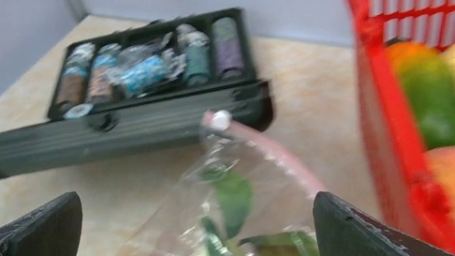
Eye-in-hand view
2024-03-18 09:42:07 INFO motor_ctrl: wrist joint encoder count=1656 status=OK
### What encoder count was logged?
1656 counts

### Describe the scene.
A clear plastic bag with a pinkish top edge and something green inside lies on a light tan surface, with two dark gripper fingers at the bottom corners. Behind it is an open black case holding several small wrapped or cylindrical items. A red basket with colorful, rounded, produce-like items stands on the right.

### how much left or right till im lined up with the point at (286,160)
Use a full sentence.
The sideways correction needed to align the end effector with the point at (286,160) is 75 mm right.

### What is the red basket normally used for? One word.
Storage

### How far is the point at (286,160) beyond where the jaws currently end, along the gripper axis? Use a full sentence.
For the fingertips to be even with the point at (286,160), the arm must advance 145 mm.

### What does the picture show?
A gripper's view of a clear plastic bag with green contents, an open black case of small items and a red basket on a light tan surface.

